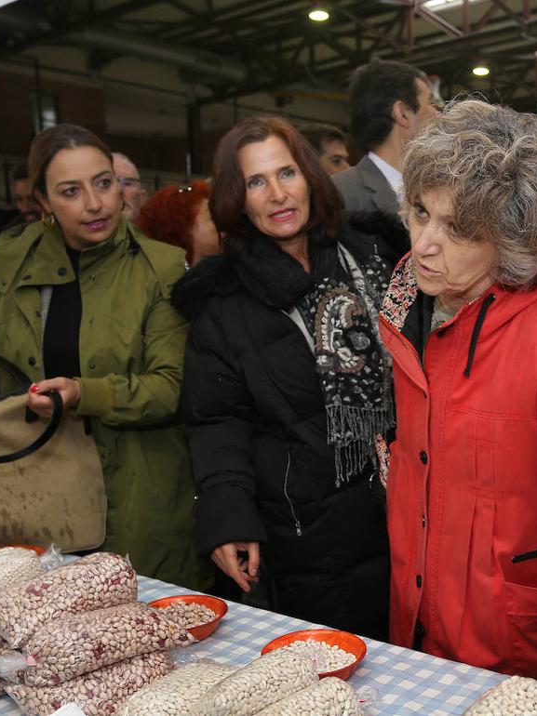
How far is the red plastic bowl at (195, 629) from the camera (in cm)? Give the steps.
Edge pixels: (149, 605), (227, 605)
Actual size ≈ 13.9 cm
Apparent size = 227 − 149 = 78 px
Focal length ≈ 790 px
Distance from the camera = focal length × actual size ÷ apparent size = 790 × 13.9 ÷ 78 = 140.8 cm
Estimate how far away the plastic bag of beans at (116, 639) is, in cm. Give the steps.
Edge pixels: (23, 681), (187, 631)
Actual size ≈ 24.2 cm
Apparent size = √((187 − 23)² + (681 − 631)²) = 171 px
Distance from the camera = focal length × actual size ÷ apparent size = 790 × 24.2 ÷ 171 = 111.8 cm
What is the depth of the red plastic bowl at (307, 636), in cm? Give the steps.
Edge pixels: (266, 643), (360, 664)
Actual size ≈ 15.3 cm
Apparent size = √((360 − 266)² + (664 − 643)²) = 96 px
Distance from the camera = focal length × actual size ÷ apparent size = 790 × 15.3 ÷ 96 = 125.9 cm
